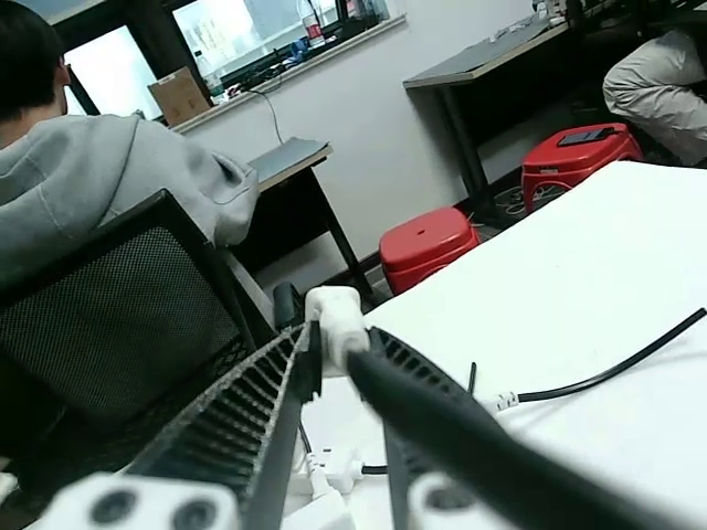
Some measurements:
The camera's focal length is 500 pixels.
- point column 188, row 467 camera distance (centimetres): 8.3
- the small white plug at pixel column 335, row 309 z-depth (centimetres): 13.3
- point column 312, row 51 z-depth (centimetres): 155.7
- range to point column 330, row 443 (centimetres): 36.9
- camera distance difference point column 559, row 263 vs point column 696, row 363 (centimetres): 14.1
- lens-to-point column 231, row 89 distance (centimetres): 156.2
